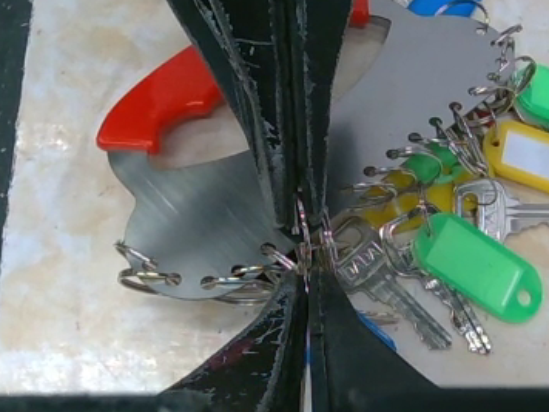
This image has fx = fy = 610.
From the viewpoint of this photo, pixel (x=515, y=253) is 20 centimeters away.
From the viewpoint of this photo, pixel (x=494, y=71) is 19 centimeters away.
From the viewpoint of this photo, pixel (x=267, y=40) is 13 centimeters away.
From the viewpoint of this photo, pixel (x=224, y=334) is 19 centimeters away.
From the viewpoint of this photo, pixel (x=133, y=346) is 19 centimeters away.
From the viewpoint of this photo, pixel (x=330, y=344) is 10 centimeters away.
